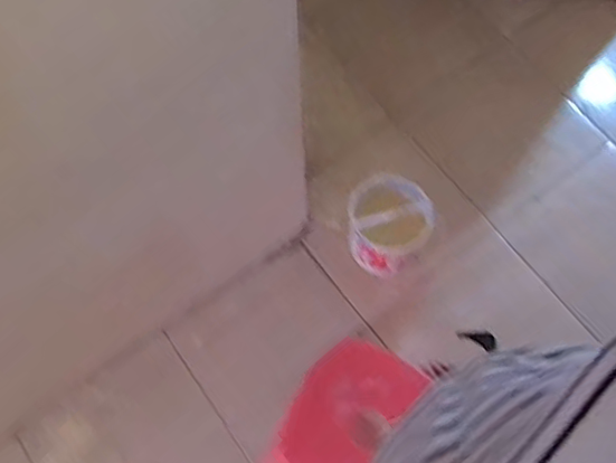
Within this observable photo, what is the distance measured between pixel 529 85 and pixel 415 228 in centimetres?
62.6

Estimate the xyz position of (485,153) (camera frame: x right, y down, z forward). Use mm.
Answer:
(463, -202, 1700)

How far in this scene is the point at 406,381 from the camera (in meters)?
1.06

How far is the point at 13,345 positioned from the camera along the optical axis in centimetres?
153.2

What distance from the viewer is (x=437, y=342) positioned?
1591 mm

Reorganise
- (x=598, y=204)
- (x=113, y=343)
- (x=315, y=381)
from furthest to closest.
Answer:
1. (x=598, y=204)
2. (x=113, y=343)
3. (x=315, y=381)

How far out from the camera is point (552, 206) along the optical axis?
1.67 metres

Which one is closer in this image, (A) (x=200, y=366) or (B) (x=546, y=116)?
(A) (x=200, y=366)

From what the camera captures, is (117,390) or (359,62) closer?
(117,390)

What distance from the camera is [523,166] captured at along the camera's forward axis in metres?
1.69

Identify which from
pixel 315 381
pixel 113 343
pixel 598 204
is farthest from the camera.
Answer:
pixel 598 204

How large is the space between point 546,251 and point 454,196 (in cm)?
26.4

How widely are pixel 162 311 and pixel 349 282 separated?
459 millimetres

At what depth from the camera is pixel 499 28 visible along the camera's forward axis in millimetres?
1867

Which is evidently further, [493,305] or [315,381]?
[493,305]

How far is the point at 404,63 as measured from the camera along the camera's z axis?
175.0 cm

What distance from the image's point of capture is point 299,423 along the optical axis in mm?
1044

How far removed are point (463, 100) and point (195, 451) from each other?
1127 millimetres

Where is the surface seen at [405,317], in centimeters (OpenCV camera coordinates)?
(24.0, 21.1, 160.7)

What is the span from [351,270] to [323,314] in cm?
13.2

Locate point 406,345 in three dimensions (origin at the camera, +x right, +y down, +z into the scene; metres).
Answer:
(0.239, 0.276, 1.584)

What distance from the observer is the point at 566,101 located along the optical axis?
1739 millimetres

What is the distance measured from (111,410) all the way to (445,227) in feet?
3.08
